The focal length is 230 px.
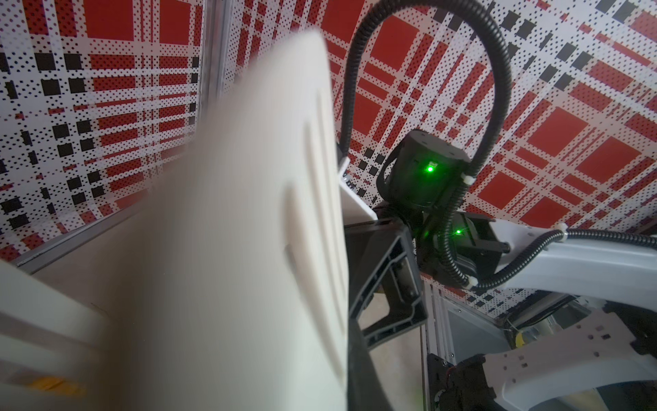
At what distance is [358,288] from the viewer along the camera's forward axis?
0.428ft

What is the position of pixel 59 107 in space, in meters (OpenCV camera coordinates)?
(-0.417, -0.135, 0.350)

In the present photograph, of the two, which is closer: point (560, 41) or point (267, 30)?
point (560, 41)

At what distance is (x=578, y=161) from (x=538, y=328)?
1.451 ft

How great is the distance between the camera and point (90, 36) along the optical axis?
13.35 inches

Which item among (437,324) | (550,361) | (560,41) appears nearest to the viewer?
(550,361)

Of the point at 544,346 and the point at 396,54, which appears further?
the point at 396,54

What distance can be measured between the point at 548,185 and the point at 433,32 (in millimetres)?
387

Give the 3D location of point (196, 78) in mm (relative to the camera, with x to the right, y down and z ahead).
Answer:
(-325, -273, 544)

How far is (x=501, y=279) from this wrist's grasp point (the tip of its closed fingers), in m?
0.209

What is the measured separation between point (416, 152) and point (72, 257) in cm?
57.4

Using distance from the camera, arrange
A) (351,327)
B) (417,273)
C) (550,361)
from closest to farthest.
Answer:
(351,327) → (417,273) → (550,361)

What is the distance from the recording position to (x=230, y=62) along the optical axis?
54.7 cm

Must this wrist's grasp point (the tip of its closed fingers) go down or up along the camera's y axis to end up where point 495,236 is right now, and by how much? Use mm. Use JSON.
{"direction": "up", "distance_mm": 20}

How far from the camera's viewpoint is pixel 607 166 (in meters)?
0.457

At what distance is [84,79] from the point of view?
1.182 ft

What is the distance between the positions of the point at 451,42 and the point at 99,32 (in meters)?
0.579

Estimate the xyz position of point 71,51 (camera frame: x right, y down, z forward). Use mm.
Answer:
(-375, -201, 330)

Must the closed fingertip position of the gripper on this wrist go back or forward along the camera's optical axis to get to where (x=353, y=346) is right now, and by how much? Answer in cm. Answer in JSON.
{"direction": "back", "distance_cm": 2.4}

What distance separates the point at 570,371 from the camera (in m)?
0.304

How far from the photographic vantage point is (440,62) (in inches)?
17.66

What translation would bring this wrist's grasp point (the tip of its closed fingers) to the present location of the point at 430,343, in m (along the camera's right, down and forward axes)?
(0.233, 0.264, 0.461)

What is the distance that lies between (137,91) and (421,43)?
55.1 cm

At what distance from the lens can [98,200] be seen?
47.4 centimetres

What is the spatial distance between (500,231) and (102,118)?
630 millimetres

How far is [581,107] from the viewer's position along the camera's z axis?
16.76 inches

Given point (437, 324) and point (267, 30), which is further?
point (437, 324)
